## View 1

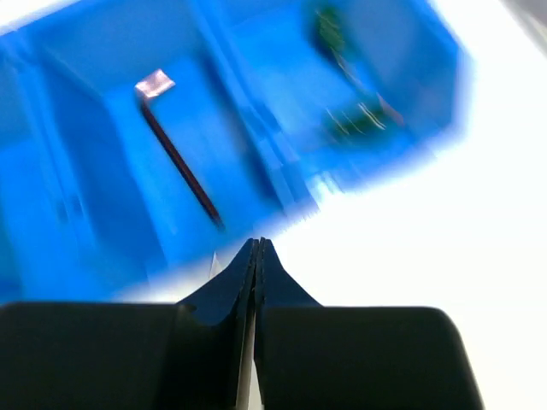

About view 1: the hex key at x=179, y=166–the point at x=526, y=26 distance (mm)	402
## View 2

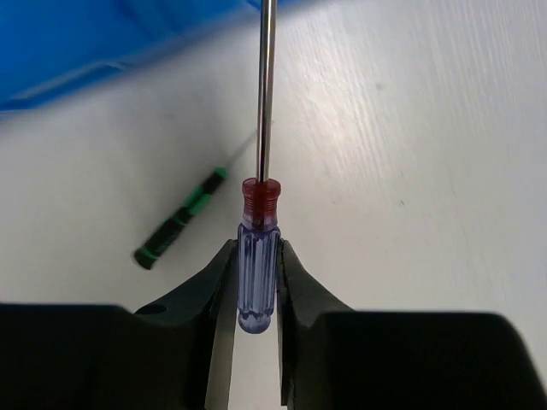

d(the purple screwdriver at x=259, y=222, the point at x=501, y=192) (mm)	233
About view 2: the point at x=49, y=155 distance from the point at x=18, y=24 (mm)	86
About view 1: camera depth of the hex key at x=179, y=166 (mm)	355
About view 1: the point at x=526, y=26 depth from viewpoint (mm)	357
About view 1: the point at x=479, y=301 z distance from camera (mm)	311
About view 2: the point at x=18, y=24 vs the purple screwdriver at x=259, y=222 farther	point at x=18, y=24
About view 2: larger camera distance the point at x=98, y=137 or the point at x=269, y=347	point at x=269, y=347
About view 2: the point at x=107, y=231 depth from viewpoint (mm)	266
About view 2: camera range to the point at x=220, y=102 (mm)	239
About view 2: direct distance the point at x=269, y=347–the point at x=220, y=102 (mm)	215
